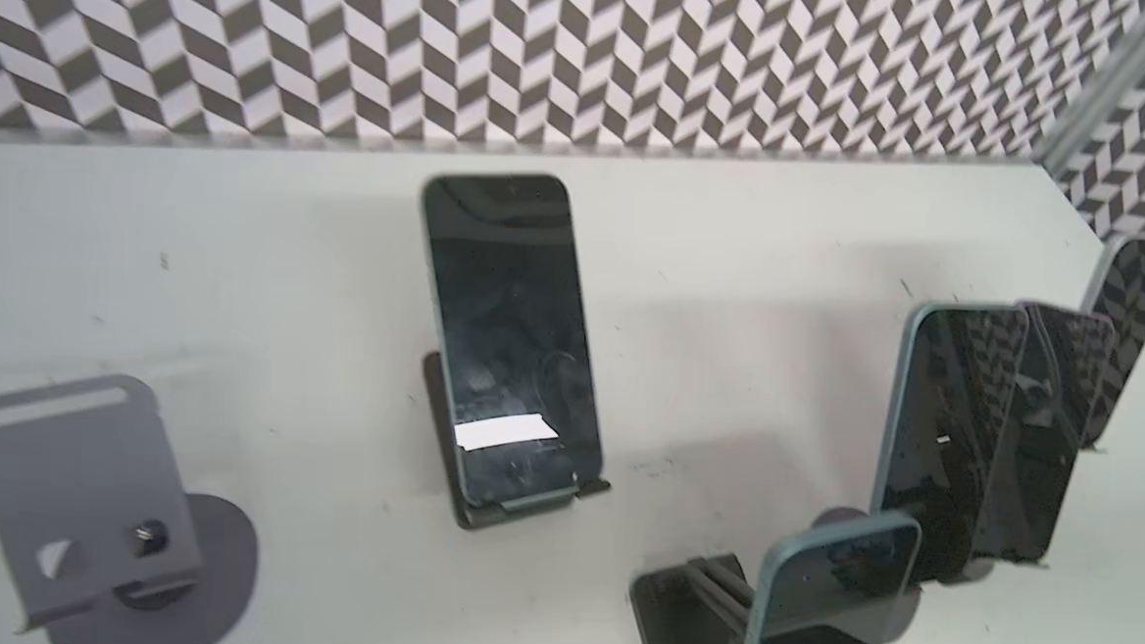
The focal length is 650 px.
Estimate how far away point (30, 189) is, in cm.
40.7
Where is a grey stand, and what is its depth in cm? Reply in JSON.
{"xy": [128, 559], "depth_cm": 26.7}
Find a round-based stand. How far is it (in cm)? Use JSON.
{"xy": [135, 632], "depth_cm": 30.5}
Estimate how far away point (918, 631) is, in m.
0.420
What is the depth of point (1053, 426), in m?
0.397
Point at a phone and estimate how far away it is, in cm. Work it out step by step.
Pixel: (501, 240)
Opposite edges: (441, 347), (584, 328)
Apparent size = sqrt((584 - 441)^2 + (347 - 328)^2) = 144 px
Physical size: about 7.2 cm
Depth = focal length * physical size / apparent size = 650 * 7.2 / 144 = 32.5 cm
